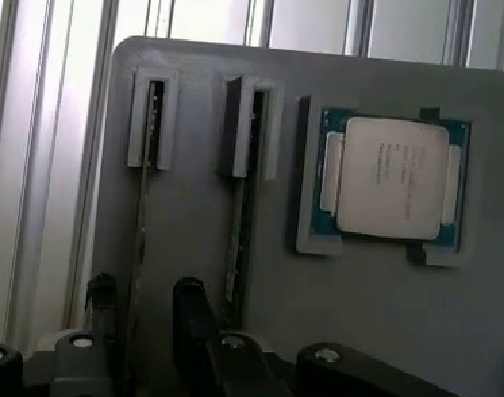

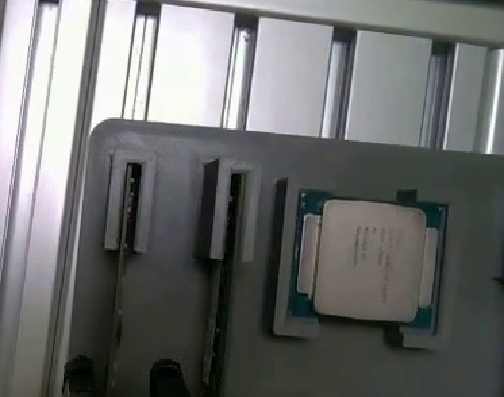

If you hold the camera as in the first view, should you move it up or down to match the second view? up
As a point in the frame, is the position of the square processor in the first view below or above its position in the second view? above
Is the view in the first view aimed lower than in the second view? yes
